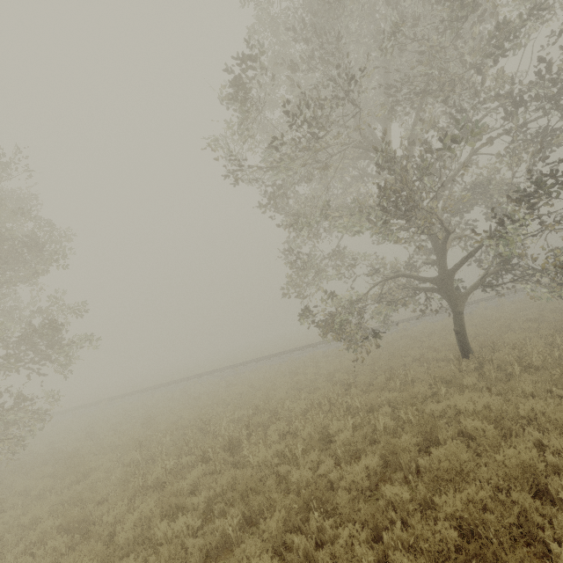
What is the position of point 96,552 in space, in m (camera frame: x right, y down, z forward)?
(-3.41, 4.98, 5.18)

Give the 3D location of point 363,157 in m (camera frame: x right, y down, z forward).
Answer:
(3.71, -5.57, 12.69)

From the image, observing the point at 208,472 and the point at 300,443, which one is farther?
the point at 208,472

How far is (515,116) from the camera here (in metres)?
8.05

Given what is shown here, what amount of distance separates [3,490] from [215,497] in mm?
9590

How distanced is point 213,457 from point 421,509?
221 inches

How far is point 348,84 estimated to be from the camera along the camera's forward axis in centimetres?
734

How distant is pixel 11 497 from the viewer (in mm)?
8852

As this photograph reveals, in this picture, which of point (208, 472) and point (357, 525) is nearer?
point (357, 525)

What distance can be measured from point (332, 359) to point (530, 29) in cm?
1739

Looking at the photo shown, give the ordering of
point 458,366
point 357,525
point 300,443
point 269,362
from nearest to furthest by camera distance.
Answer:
1. point 357,525
2. point 300,443
3. point 458,366
4. point 269,362

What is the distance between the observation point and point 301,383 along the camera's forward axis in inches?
554

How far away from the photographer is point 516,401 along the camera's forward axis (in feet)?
22.3

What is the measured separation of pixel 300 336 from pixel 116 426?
3237 cm

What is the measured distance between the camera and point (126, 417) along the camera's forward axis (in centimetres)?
1706

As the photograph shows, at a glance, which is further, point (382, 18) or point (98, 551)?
point (382, 18)

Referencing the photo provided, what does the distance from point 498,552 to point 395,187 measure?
25.3ft

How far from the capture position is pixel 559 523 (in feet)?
12.2

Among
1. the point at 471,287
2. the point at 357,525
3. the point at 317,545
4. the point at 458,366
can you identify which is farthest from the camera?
the point at 471,287

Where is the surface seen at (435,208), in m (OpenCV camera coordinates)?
(4.28, -2.03, 7.80)
